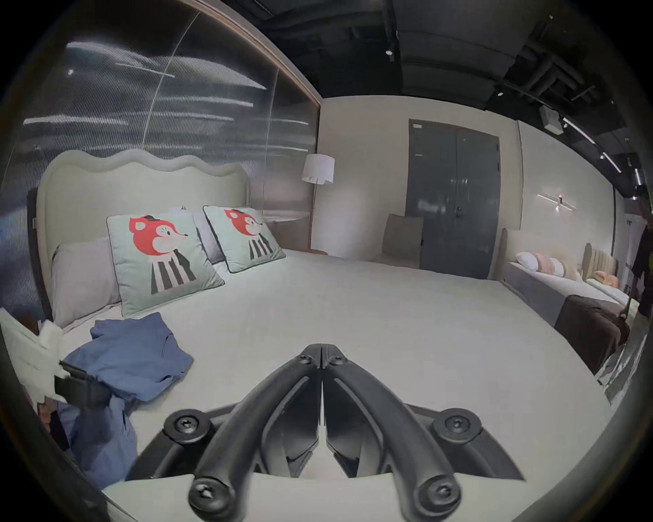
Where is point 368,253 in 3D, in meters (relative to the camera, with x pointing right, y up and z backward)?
(0.611, 0.122, -2.756)

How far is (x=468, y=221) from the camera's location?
2196 mm

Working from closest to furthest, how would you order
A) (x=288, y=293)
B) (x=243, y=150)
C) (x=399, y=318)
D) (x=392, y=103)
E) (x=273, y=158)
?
1. (x=399, y=318)
2. (x=288, y=293)
3. (x=243, y=150)
4. (x=273, y=158)
5. (x=392, y=103)

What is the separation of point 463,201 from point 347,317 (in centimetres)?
263.8

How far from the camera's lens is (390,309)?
2.021ft

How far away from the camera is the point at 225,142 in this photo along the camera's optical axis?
117.3 centimetres

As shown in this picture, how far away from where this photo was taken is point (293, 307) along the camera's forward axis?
58.9 centimetres

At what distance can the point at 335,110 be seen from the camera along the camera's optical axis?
243.9 centimetres

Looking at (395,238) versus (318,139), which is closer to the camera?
(395,238)

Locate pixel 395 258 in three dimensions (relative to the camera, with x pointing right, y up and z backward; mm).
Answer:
(637, 31, -1731)

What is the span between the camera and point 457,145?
6.504 feet

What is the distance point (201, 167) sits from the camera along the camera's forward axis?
3.301 ft

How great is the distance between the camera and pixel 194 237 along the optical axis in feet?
2.190

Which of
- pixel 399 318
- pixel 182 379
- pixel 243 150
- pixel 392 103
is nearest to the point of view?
pixel 182 379

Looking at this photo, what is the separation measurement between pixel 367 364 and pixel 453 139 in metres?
3.050

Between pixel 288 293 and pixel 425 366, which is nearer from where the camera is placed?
pixel 425 366

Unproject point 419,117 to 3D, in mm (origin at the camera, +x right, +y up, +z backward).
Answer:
(1339, 2080, -2056)

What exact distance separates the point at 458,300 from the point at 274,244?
1.008 meters

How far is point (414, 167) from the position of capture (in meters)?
2.290

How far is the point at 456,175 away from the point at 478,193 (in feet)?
1.370

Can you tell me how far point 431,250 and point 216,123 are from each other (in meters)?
2.844

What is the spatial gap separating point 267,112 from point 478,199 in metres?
2.839

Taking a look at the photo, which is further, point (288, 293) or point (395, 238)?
point (395, 238)
